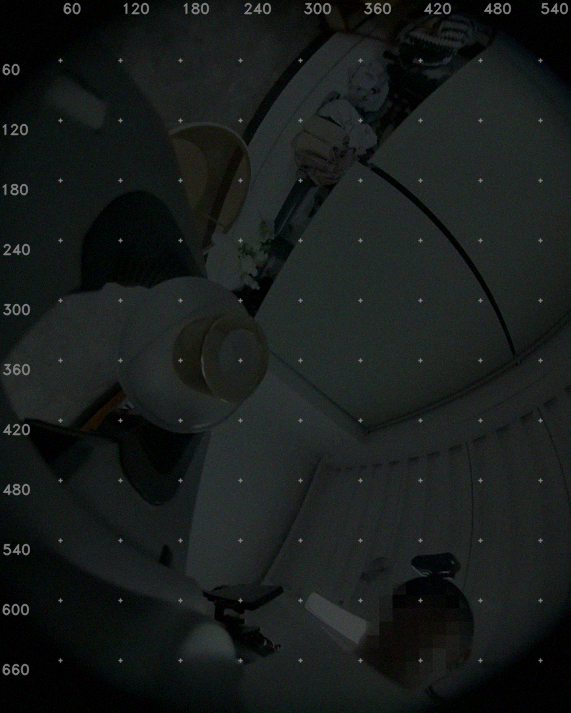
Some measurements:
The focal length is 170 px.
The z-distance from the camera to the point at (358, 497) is 5.4 feet.
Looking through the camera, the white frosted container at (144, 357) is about 0.2 feet away.
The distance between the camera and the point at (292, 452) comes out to 7.8 feet.
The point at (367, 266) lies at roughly 3.3 feet from the camera.
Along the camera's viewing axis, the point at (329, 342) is 4.9 feet out.
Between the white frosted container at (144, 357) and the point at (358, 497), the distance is 8.3 feet.
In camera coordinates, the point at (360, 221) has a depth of 2.8 feet.
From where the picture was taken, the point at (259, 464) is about 6.9 feet away.
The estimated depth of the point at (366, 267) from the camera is 3.3 feet.
